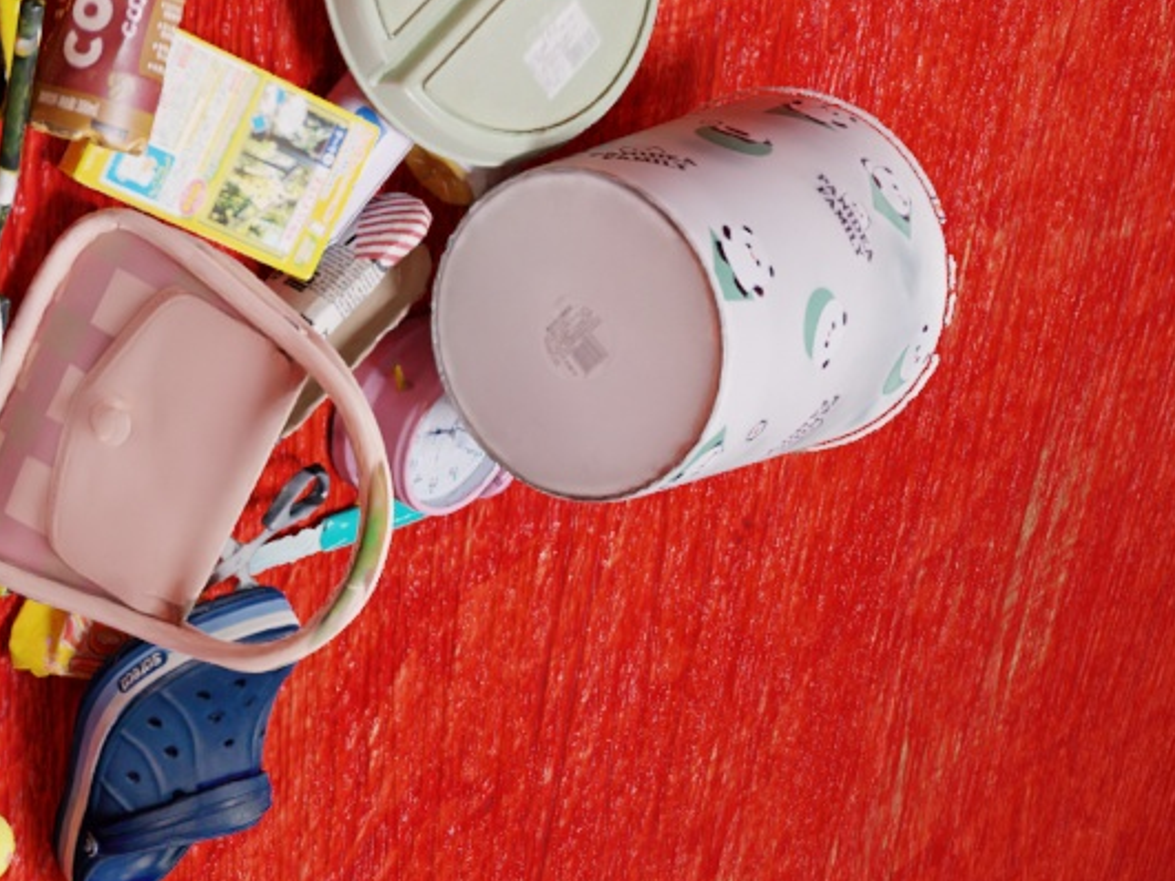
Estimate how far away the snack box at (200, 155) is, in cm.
100.0
